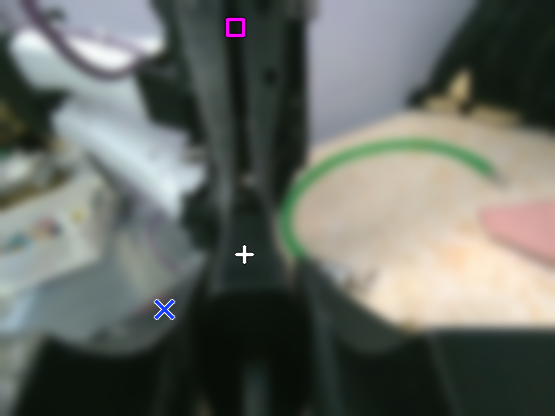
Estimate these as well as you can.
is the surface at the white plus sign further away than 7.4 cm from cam yep
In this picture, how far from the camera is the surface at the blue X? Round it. The camera is separated from the surface at the blue X by 9 cm.
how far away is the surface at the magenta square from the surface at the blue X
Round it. The surface at the blue X and the surface at the magenta square are 15 cm apart.
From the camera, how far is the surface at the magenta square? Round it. The camera sees the surface at the magenta square at a depth of 18 cm.
